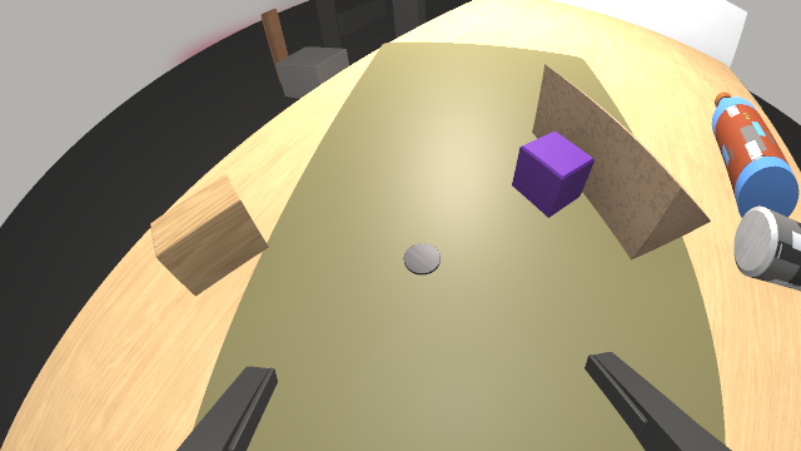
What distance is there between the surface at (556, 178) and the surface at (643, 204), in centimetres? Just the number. 5.7
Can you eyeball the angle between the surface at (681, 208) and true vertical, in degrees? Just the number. 0
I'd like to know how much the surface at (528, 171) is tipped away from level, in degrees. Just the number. 90
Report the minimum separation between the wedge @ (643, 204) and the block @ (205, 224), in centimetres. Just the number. 22.1
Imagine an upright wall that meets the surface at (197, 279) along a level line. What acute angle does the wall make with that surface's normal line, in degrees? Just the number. 90
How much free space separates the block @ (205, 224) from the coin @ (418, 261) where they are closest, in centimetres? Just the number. 8.8
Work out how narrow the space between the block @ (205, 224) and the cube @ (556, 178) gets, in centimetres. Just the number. 16.9
